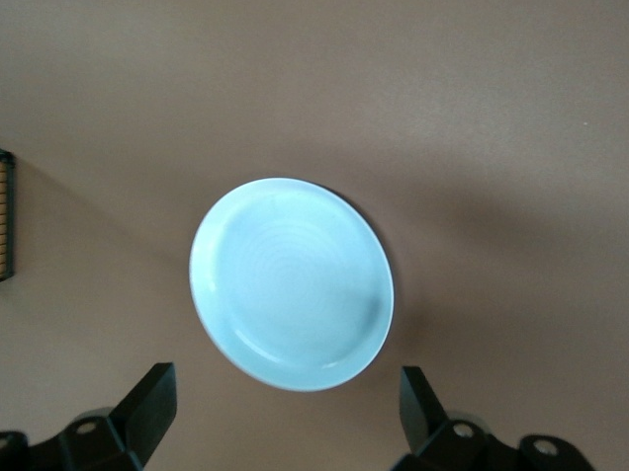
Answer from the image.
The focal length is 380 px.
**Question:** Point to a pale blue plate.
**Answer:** <292, 283>

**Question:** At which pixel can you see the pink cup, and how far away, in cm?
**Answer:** pink cup not found

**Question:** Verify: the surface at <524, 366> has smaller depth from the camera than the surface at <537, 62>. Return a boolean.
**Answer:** false

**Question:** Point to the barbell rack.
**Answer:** barbell rack not visible

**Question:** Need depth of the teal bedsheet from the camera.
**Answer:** teal bedsheet not visible

